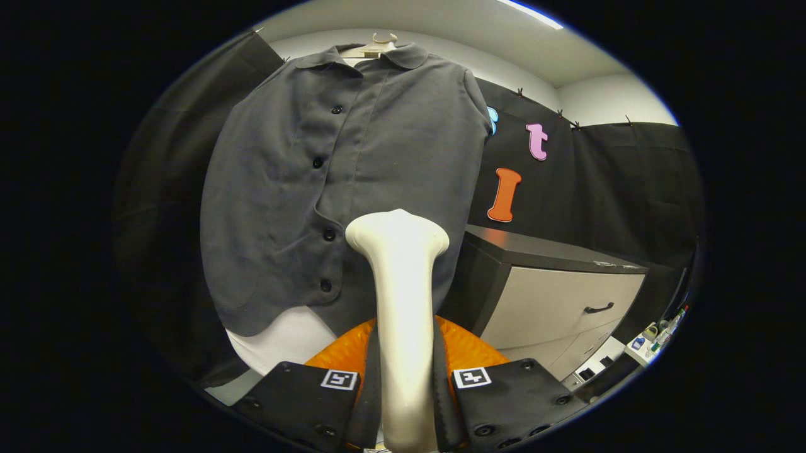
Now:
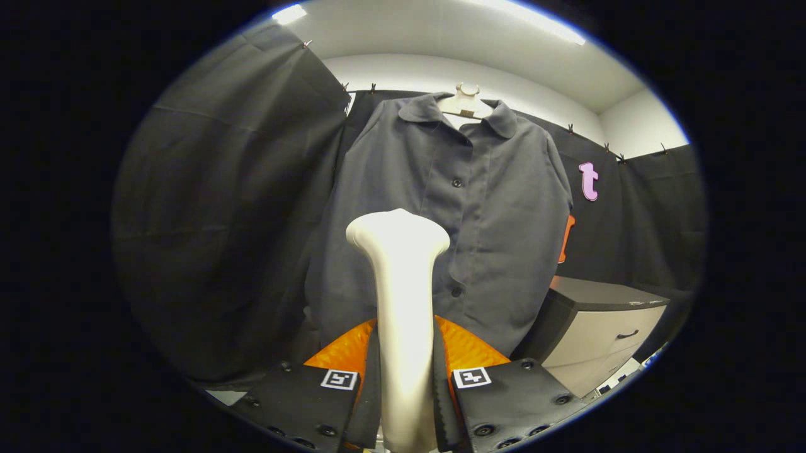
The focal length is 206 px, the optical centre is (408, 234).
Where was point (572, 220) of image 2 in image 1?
[517, 177]
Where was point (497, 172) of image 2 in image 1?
[388, 97]
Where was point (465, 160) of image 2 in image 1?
[352, 89]
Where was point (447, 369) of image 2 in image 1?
on the gripper
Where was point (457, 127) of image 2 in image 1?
[352, 64]
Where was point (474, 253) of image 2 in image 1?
[352, 183]
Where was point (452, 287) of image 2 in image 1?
[321, 227]
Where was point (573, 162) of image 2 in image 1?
[520, 122]
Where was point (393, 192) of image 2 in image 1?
[268, 131]
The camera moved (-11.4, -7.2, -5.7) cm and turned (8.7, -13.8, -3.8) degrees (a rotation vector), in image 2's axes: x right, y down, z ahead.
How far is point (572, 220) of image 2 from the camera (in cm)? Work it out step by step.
Match in image 1: (517, 177)
Lens distortion: too large to triangulate
Estimated depth ≈ 90.4 cm
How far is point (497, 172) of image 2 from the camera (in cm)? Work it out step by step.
Match in image 1: (388, 97)
Lens distortion: too large to triangulate
Estimated depth ≈ 33.8 cm
